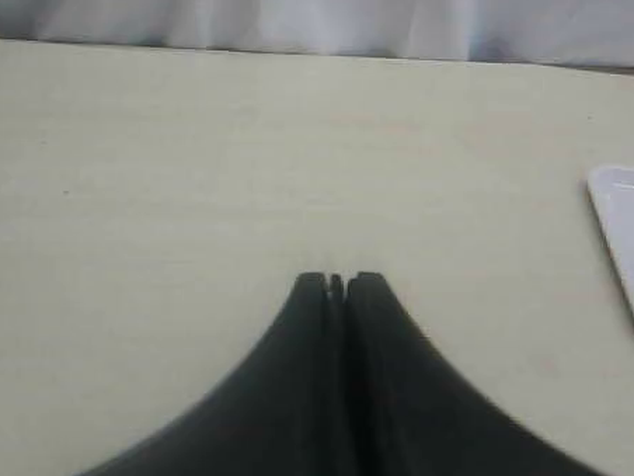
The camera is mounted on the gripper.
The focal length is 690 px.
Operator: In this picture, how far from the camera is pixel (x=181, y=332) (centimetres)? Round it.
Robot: 38 cm
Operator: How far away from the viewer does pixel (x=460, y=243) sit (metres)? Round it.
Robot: 0.45 m
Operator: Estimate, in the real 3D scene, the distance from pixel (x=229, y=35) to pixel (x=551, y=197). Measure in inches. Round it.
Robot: 14 in
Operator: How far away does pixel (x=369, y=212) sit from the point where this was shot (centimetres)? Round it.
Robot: 47 cm
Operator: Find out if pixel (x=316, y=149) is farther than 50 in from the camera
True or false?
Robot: false
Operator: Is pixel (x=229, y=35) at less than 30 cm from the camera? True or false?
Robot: false
